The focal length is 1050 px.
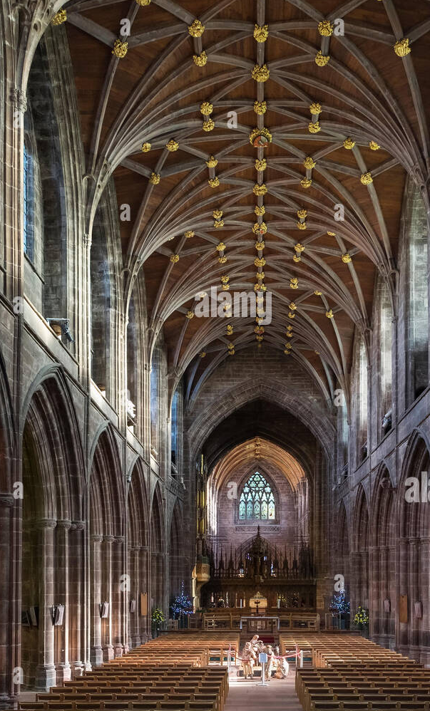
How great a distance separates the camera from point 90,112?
26716mm

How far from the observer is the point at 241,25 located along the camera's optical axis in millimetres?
25650

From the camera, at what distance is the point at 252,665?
98.7ft

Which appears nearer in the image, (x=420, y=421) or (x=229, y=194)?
(x=420, y=421)

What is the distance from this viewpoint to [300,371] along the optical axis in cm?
5661

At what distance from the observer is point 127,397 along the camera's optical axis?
120 feet

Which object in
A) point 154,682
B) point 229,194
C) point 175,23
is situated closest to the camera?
point 154,682

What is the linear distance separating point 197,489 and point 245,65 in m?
37.0

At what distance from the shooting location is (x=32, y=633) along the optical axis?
2413 centimetres

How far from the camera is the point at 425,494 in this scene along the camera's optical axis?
30.1 m

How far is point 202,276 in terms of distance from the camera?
139ft

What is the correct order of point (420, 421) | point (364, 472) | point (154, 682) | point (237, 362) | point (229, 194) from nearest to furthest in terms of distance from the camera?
point (154, 682), point (420, 421), point (229, 194), point (364, 472), point (237, 362)

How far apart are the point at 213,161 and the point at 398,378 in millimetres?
9213

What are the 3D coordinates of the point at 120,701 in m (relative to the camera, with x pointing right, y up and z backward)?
(-1.47, -5.35, -16.36)

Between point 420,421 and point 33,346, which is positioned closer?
point 33,346

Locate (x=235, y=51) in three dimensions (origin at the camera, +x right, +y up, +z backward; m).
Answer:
(0.54, 7.96, -27.36)

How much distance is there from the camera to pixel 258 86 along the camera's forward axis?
29.1 metres

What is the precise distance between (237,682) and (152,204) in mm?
15092

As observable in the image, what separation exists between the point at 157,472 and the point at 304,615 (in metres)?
11.7

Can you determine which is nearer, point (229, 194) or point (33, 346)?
point (33, 346)

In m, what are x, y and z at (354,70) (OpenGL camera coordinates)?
(3.58, 7.31, -26.78)

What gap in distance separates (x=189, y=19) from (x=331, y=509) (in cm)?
3932

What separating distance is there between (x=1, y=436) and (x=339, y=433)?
38.2 metres
